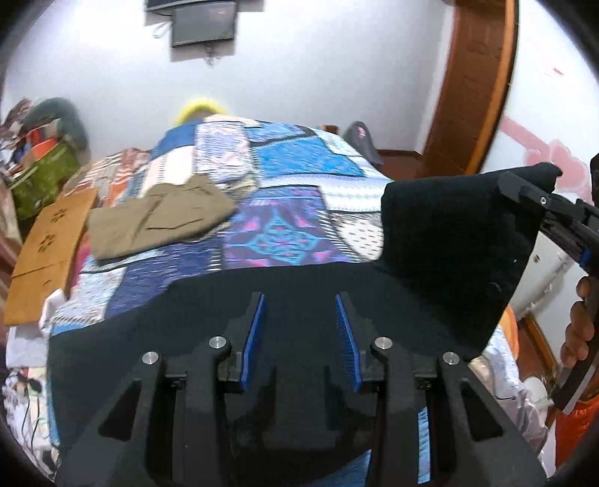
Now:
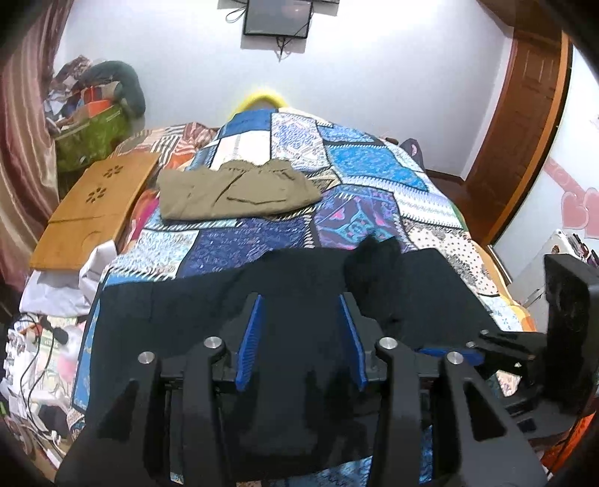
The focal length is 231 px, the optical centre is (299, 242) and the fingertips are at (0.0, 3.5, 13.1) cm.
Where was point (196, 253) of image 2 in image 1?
[120, 292]
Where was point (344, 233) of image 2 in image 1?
[256, 246]
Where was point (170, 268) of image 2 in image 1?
[97, 311]
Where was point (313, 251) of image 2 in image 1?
[214, 275]
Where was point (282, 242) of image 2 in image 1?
[196, 266]
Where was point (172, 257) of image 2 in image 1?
[101, 300]
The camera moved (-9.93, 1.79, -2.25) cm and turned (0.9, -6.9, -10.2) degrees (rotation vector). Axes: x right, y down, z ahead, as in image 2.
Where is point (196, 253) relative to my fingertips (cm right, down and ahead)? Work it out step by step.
Same point in image 1: (120, 292)
Lens distortion: too large to triangulate
Depth by eye ≈ 32.9 cm
Right of the camera ≈ -15.9 cm
Down from the camera ≈ 1.7 cm
Offset = (right, down, depth) − fingertips = (-15.9, 1.7, 32.9) − (0.0, 3.5, 13.1) = (-15.9, -1.8, 19.8) cm
If I closed now, would that point be between the fingertips? no
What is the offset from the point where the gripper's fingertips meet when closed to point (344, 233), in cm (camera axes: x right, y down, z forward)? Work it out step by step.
Same point in image 1: (256, 246)
Lens distortion: small
With the camera's turn undone = (256, 246) rotated by (-0.9, 6.9, 10.2) degrees = (284, 244)
Parallax in x = 284 − 344 = -60 px
Pixels from centre = 284 − 299 = -15 px
Depth = (focal length × move right − pixels from centre × move ahead) ÷ parallax = (231 × (-9.93) − (-15) × (-2.25)) ÷ (-60) = (-2293.83 − 33.75) ÷ (-60) = -2327.58 ÷ (-60) = 38.8 cm
Right of the camera = (x − centre x) × depth ÷ focal length = (344 − 299) × 38.8 ÷ 231 = 7.6 cm
Down from the camera = (y − centre y) × depth ÷ focal length = (233 − 242) × 38.8 ÷ 231 = -1.5 cm
Offset = (right, down, depth) − fingertips = (7.6, -1.5, 38.8) − (0.0, 3.5, 13.1) = (7.6, -5.0, 25.7) cm
If I closed now, would that point be between the fingertips? no
